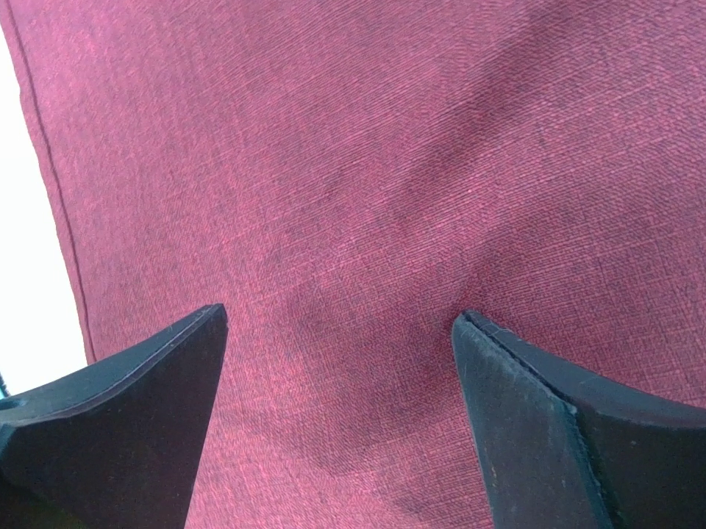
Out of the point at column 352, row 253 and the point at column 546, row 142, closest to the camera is the point at column 546, row 142.
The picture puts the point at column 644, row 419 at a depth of 62 millimeters.
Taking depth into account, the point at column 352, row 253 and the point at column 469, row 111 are 60 millimeters apart.
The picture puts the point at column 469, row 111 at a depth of 147 millimeters.
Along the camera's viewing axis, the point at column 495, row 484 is 114 millimeters out.
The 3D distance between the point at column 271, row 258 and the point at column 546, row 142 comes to 102 millimeters.
